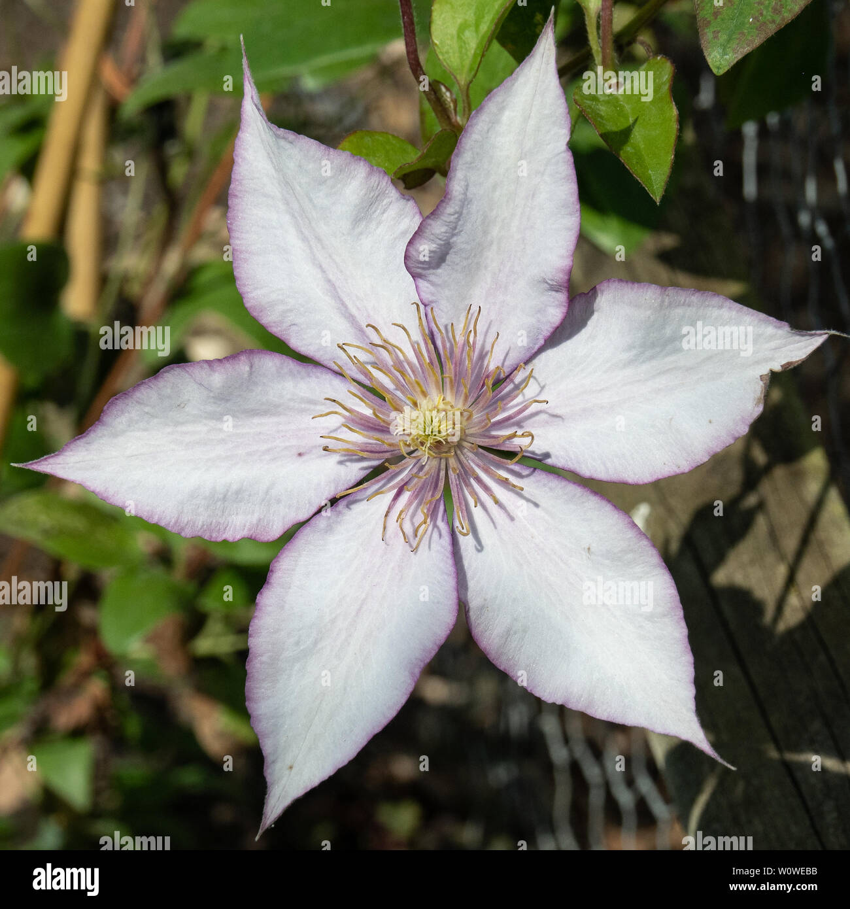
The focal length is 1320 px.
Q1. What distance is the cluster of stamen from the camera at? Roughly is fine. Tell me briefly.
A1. Looks like 0.24 metres.

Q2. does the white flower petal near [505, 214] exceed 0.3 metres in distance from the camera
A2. No.

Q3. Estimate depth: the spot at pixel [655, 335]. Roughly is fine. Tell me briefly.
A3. Maybe 0.21 metres.

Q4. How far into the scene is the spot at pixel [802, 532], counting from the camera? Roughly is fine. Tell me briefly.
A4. Depth: 0.28 metres.

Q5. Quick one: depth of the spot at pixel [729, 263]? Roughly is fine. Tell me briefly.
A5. Estimated at 0.31 metres.

